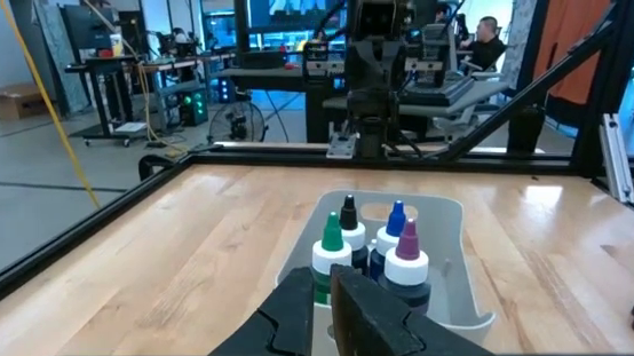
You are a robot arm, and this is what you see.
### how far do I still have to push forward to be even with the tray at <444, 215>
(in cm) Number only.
24.7

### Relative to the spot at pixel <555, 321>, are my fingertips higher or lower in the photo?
higher

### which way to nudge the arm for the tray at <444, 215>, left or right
right

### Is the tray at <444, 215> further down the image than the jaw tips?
no

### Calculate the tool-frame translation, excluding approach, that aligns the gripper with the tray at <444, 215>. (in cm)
right 14.9, down 7.6

